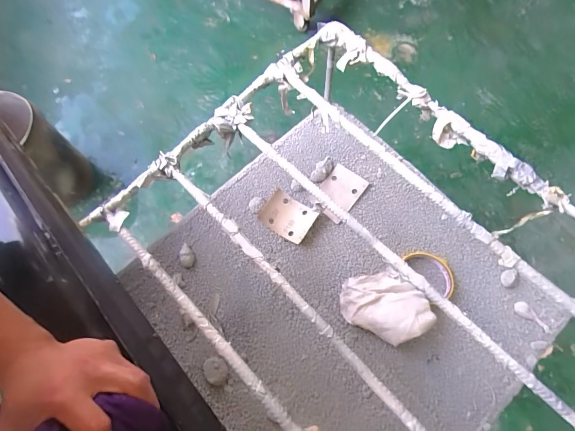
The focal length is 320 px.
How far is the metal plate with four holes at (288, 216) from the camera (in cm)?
57.7
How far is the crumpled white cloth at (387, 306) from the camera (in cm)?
51.1
